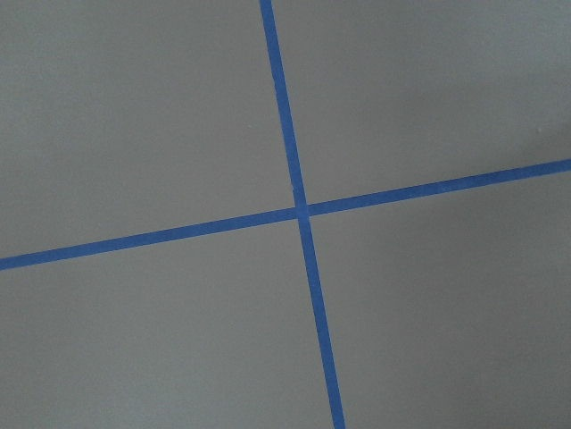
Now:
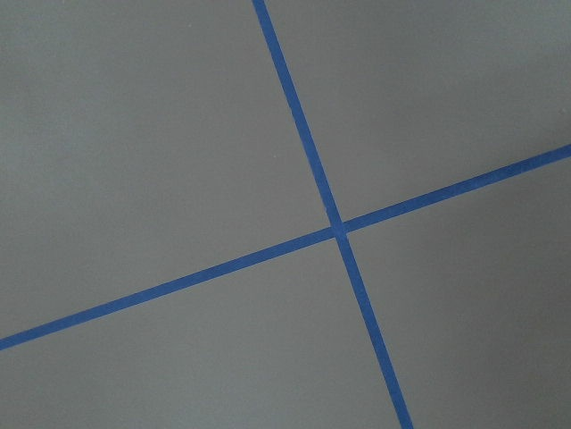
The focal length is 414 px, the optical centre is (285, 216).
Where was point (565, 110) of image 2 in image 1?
[539, 130]
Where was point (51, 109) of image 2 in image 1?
[18, 35]
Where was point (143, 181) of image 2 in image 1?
[106, 129]
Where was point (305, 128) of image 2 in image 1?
[285, 103]
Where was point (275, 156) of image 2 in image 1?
[249, 126]
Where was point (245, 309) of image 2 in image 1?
[194, 278]
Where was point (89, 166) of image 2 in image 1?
[51, 103]
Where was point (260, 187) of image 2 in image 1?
[230, 155]
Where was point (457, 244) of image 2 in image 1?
[415, 244]
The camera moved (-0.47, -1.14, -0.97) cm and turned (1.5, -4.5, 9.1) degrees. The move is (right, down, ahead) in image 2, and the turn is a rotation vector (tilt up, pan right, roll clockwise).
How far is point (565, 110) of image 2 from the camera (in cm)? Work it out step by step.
Match in image 1: (539, 130)
Lens distortion: small
With the camera's turn undone = (539, 130) rotated by (-1.5, 4.5, -9.1) degrees = (567, 94)
Shift in y = 94 − 110 = -16 px
Pixels from centre = 94 − 216 = -122 px
Depth = (focal length × move down − pixels from centre × move ahead) / shift = (414 × (-1.14) − (-122) × (-0.97)) / (-16) = (-471.96 − 118.34) / (-16) = -590.3 / (-16) = 36.9 cm
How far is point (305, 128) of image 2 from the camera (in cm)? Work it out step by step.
Match in image 1: (285, 103)
Lens distortion: small
With the camera's turn undone = (285, 103) rotated by (-1.5, 4.5, -9.1) degrees = (300, 113)
Shift in y = 113 − 128 = -15 px
Pixels from centre = 113 − 216 = -103 px
Depth = (focal length × move down − pixels from centre × move ahead) / shift = (414 × (-1.14) − (-103) × (-0.97)) / (-15) = (-471.96 − 99.91) / (-15) = -571.87 / (-15) = 38.1 cm
